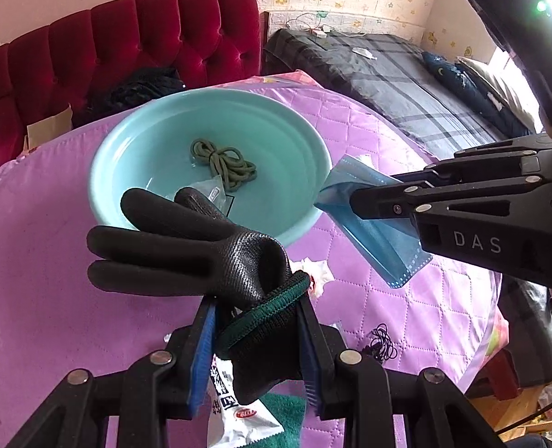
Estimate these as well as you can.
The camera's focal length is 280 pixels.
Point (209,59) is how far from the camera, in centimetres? 105 centimetres
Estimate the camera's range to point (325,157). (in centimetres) 31 centimetres
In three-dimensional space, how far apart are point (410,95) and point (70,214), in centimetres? 134 centimetres
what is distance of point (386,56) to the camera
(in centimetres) 134 centimetres
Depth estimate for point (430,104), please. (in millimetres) 1114 millimetres
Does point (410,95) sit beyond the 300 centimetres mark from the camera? no
